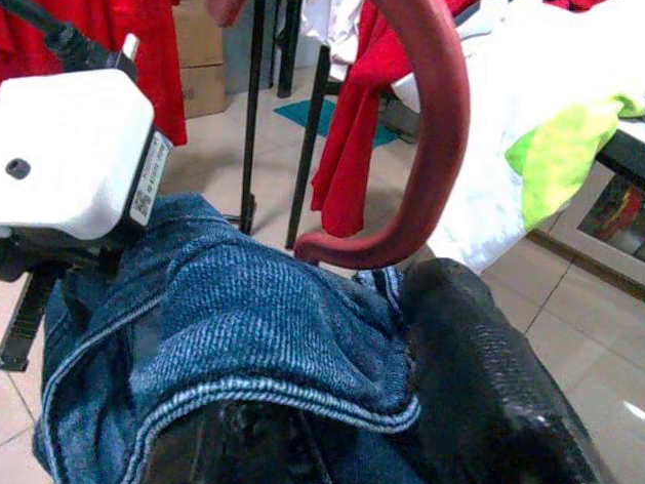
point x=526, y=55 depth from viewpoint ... 29.4 cm.
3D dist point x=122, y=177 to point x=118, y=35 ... 84.5 cm.
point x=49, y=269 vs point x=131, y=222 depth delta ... 4.8 cm.
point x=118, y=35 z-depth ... 77.4 cm.
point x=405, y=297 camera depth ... 8.7 cm.
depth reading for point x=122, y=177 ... 10.4 cm.
